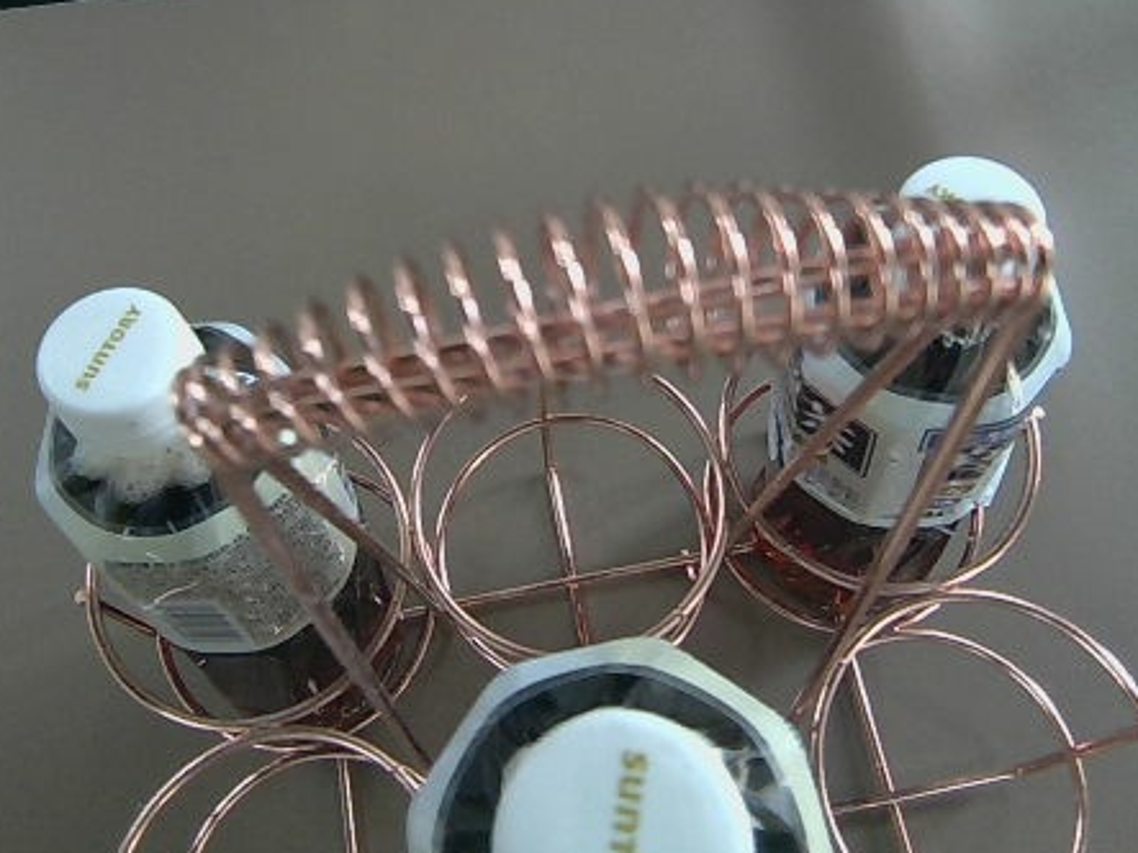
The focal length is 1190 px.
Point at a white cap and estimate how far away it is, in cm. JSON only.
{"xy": [620, 787], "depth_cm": 15.4}
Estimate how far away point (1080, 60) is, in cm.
51.3
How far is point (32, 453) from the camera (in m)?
0.452
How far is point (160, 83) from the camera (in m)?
0.527
